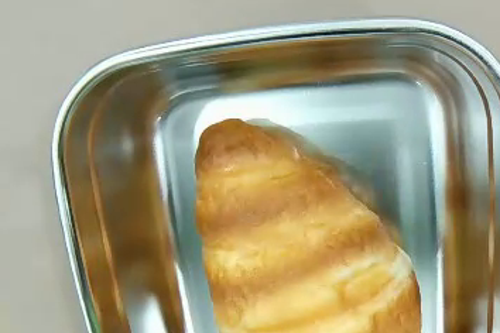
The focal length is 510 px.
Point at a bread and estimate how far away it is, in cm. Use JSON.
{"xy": [315, 292], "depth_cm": 14.4}
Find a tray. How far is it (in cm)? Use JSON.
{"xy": [403, 99], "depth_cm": 17.0}
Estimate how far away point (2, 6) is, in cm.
17.0
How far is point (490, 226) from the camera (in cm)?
14.9
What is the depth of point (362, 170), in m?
0.18
